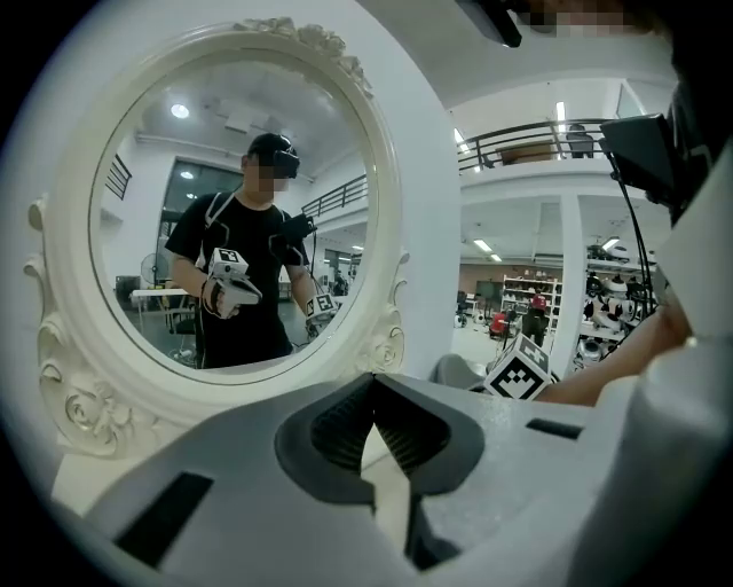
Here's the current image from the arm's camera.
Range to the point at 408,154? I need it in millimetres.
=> 377 mm
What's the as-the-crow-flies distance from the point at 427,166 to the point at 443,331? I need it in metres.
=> 0.630 m
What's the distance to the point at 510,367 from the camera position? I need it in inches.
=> 6.9 in
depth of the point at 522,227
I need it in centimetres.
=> 276.0 cm
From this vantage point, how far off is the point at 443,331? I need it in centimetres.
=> 69.6 cm
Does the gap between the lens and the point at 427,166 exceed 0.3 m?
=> yes
